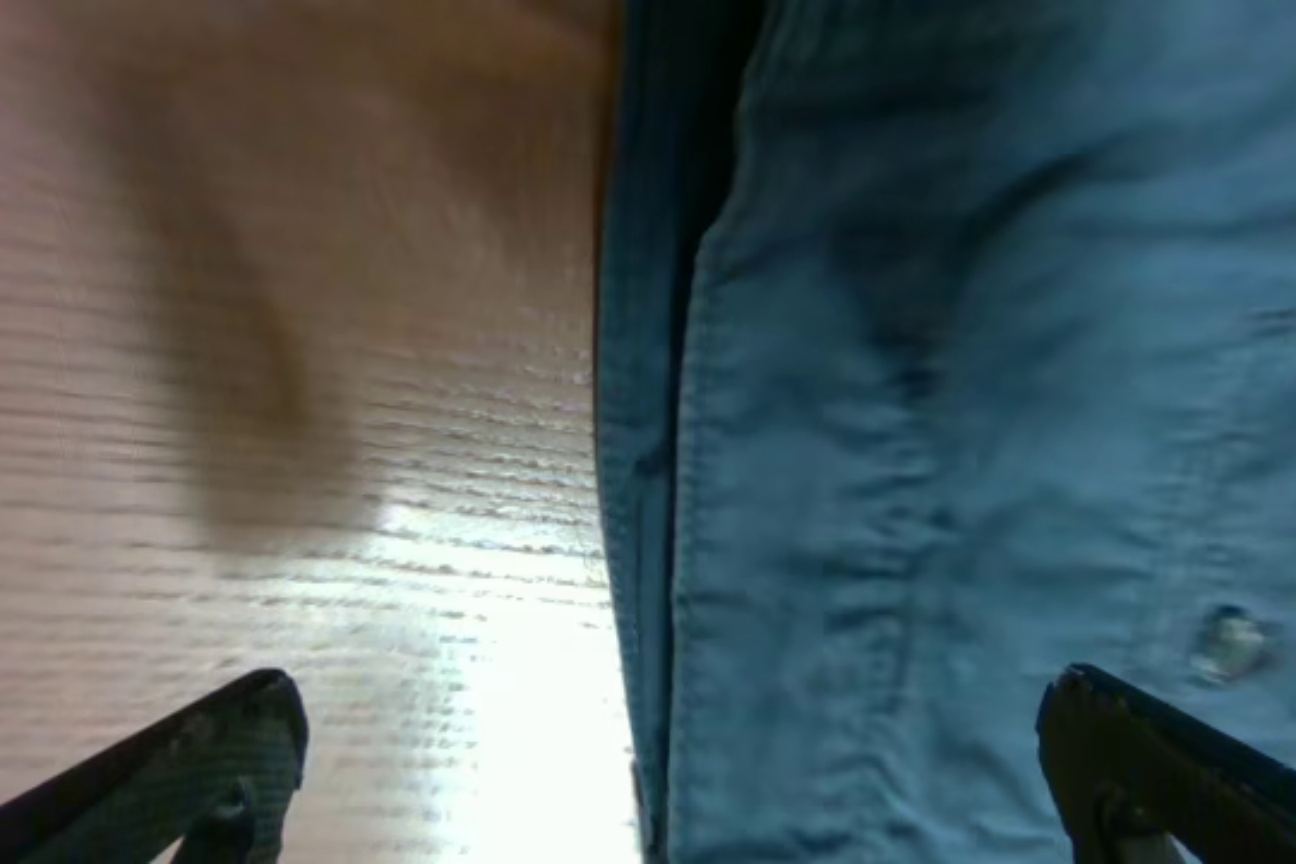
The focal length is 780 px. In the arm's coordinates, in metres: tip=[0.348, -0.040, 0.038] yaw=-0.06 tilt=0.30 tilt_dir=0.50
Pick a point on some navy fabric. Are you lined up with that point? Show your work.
Navy fabric: at (1018, 421)
Spot straight below the gripper: (601, 544)
Error right in the picture ≈ 0.081 m
Error up in the picture ≈ 0.019 m
Picture right, in the arm's axes = (cos(yaw), sin(yaw)) = (cos(-0.06), sin(-0.06)) = (0.998, -0.060)
Picture up, in the arm's axes = (-sin(yaw), cos(yaw)) = (0.060, 0.998)
Move = error right × picture right + error up × picture up = 0.081 × (0.998, -0.060) + 0.019 × (0.060, 0.998) = (0.082, 0.014) m
Goal = tip + move = (0.348, -0.040) + (0.082, 0.014) = (0.430, -0.026) m
Distance to move = √(0.082² + 0.014²) = 0.083 m
Lined up (within 0.02 m)? 0.083 ≥ 0.02, so no
